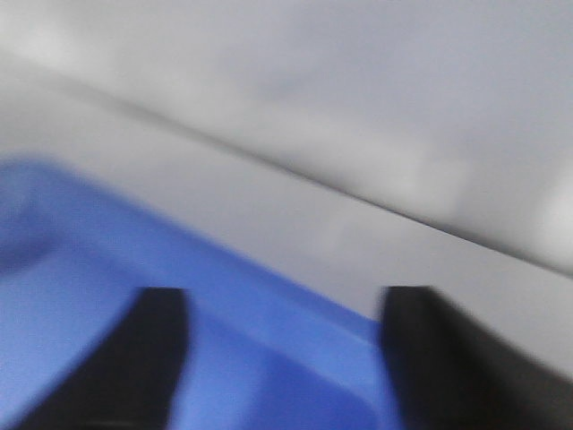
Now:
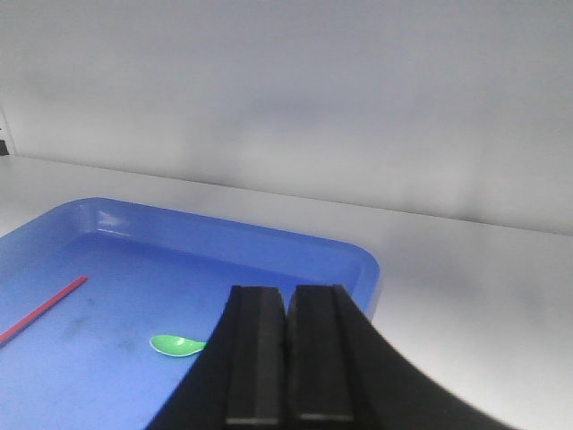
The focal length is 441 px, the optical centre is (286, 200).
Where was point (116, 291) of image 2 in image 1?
[24, 367]
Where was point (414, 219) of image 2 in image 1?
[501, 273]
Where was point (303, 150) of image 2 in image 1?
[343, 142]
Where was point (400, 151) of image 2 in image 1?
[497, 167]
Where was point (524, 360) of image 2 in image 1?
out of view
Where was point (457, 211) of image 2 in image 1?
[569, 268]
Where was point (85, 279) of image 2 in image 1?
out of view
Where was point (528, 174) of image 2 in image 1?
out of view
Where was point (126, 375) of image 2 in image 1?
out of view
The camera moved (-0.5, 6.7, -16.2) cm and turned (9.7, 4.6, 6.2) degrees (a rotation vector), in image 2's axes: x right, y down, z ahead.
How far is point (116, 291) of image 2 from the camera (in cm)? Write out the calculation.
Same point in image 1: (24, 367)
Lens distortion: small
With the camera's turn undone = (24, 367) rotated by (-9.7, -4.6, -6.2) degrees = (-27, 507)
Shift in y = 507 - 291 = 216 px
Pixels from centre = 507 - 200 = 307 px
Depth = (focal length * move down - pixels from centre * move ahead) / shift = (441 * 6.7 - 307 * (-16.2)) / 216 = (2954.7 - (-4973.4)) / 216 = 7928.1 / 216 = 36.7 cm
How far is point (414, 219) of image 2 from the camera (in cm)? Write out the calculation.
Same point in image 1: (501, 273)
Lens distortion: small
With the camera's turn undone = (501, 273) rotated by (-9.7, -4.6, -6.2) degrees = (477, 326)
Shift in y = 326 - 219 = 107 px
Pixels from centre = 326 - 200 = 126 px
Depth = (focal length * move down - pixels from centre * move ahead) / shift = (441 * 6.7 - 126 * (-16.2)) / 107 = (2954.7 - (-2041.2)) / 107 = 4995.9 / 107 = 46.7 cm
